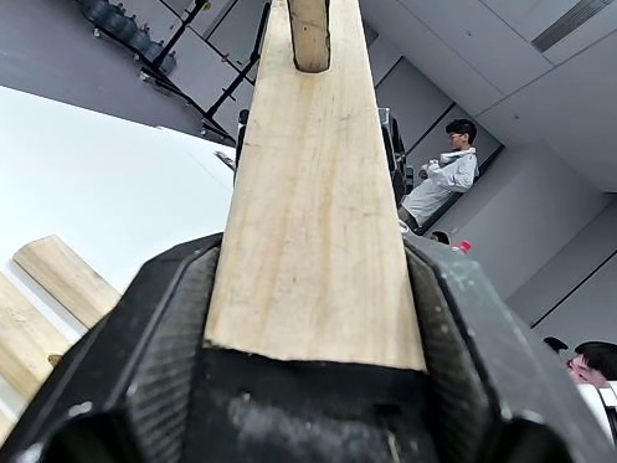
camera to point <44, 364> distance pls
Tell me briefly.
0.244 m.
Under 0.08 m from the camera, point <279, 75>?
No
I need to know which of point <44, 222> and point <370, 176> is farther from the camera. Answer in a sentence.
That's point <44, 222>.
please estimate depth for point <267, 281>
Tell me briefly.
Maybe 0.077 m.
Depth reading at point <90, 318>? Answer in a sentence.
Its depth is about 0.314 m.
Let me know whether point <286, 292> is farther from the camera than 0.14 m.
No
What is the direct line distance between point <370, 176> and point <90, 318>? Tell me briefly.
Just about 0.304 m.
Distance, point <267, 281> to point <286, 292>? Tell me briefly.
Approximately 0.005 m.
